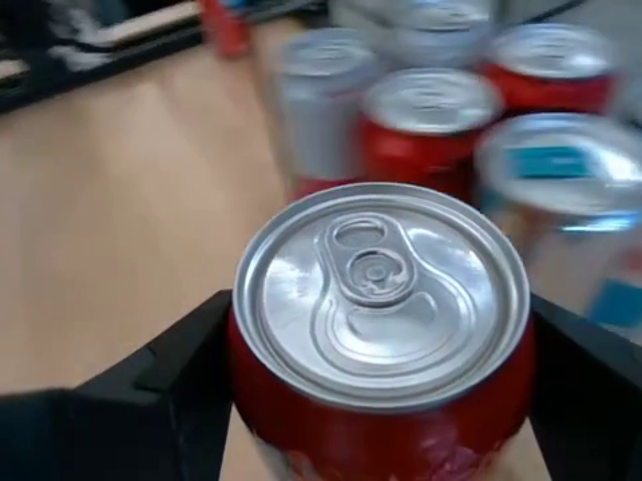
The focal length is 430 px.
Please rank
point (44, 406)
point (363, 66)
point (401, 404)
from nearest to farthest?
1. point (44, 406)
2. point (401, 404)
3. point (363, 66)

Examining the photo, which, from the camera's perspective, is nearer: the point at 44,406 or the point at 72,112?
the point at 44,406

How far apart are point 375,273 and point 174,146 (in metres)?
0.458

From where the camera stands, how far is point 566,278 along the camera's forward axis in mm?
149

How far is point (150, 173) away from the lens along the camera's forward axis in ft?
1.511

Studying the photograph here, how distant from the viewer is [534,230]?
0.139 metres

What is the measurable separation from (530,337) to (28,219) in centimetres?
48.7

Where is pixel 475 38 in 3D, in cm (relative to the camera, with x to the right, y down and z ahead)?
(8.6, -11.2, 23.6)

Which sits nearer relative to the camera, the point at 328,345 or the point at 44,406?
the point at 44,406

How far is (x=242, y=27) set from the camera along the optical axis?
582mm

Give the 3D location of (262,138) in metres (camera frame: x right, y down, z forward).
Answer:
(-0.064, -0.112, 0.476)

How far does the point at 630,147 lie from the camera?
139 mm

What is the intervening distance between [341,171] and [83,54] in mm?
555

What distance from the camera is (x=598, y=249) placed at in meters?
0.136

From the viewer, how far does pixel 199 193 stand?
429 mm

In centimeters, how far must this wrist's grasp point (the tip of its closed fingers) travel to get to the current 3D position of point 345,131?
14.6

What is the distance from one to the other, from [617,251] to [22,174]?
0.564 metres

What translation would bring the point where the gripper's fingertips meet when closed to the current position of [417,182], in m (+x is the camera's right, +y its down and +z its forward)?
(0.031, -0.044, 0.081)

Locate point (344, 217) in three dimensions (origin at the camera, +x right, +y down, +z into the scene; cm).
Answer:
(0.5, -0.5, 9.0)

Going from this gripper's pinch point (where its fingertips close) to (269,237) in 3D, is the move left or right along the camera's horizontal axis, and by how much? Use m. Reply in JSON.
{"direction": "left", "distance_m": 0.023}

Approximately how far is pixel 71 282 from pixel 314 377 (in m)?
0.370

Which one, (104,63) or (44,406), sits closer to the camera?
(44,406)

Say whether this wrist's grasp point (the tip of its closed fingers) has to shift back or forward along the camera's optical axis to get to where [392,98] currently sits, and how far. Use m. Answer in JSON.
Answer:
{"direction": "forward", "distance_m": 0.085}

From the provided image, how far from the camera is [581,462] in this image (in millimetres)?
75

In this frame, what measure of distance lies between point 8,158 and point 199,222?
29.7 centimetres

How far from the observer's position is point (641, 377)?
2.46 inches

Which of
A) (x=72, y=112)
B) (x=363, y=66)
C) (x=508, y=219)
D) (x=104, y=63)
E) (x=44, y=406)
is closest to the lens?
(x=44, y=406)
